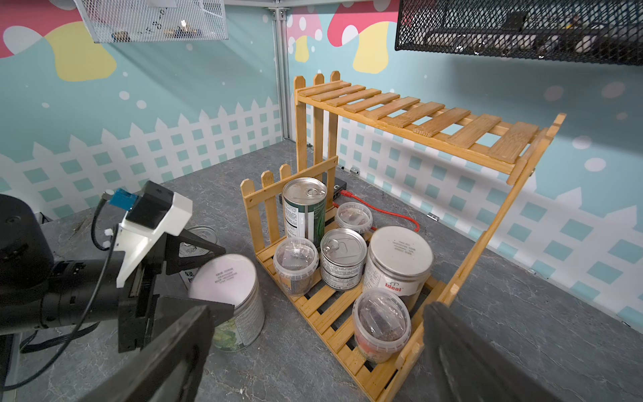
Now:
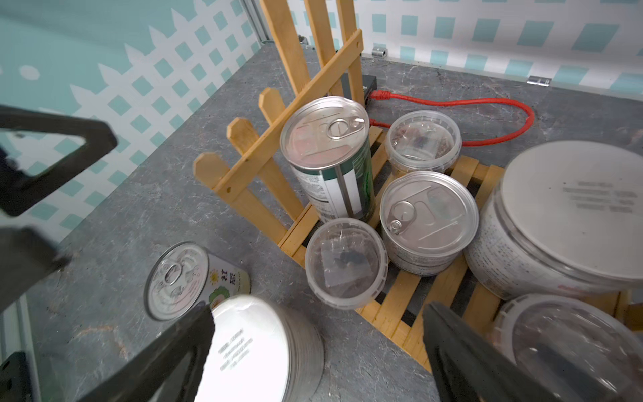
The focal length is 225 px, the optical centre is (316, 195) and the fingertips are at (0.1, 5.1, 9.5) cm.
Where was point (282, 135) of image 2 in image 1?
[285, 186]
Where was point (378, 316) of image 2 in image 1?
[304, 305]
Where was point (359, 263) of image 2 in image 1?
[302, 259]
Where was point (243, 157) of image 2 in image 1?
[263, 188]
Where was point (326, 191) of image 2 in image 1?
[297, 219]
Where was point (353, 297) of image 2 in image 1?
[294, 270]
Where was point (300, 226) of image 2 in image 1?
[274, 246]
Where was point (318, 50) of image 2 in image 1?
[314, 155]
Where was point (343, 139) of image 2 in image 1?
[313, 197]
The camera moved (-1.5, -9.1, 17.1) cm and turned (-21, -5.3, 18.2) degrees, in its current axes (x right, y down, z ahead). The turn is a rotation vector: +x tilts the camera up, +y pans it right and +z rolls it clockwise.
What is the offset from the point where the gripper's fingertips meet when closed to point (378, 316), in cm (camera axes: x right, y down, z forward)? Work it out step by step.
In image 1: (304, 305)
Lens distortion: small
With the camera's turn undone = (304, 305) rotated by (21, 5.3, -18.2) degrees = (344, 212)
Parallax in y = 212 − 316 = -104 px
Pixels from centre = 212 − 195 = 17 px
Depth = (focal length × move down − pixels from centre × move ahead) / parallax = (225 × (-9.1) − 17 × 17.1) / (-104) = (-2047.5 − 290.7) / (-104) = -2338.2 / (-104) = 22.5 cm
Right of the camera ≈ 6.2 cm
Down from the camera ≈ 11.4 cm
Offset = (right, down, depth) − fingertips = (6.2, 11.4, 22.5) − (0.1, 5.1, 9.5) = (6.1, 6.3, 13.0) cm
Between the fingers? no
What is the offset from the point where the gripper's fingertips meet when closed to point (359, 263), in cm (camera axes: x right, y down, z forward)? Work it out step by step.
In image 1: (302, 259)
Lens distortion: small
With the camera's turn undone = (302, 259) rotated by (21, 5.3, -18.2) degrees = (330, 174)
Parallax in y = 174 − 263 = -89 px
Pixels from centre = 174 − 195 = -21 px
Depth = (focal length × move down − pixels from centre × move ahead) / parallax = (225 × (-9.1) − (-21) × 17.1) / (-89) = (-2047.5 − (-359.1)) / (-89) = -1688.4 / (-89) = 19.0 cm
Right of the camera ≈ 3.6 cm
Down from the camera ≈ 5.4 cm
Offset = (right, down, depth) − fingertips = (3.6, 5.4, 19.0) − (0.1, 5.1, 9.5) = (3.5, 0.3, 9.5) cm
Between the fingers? no
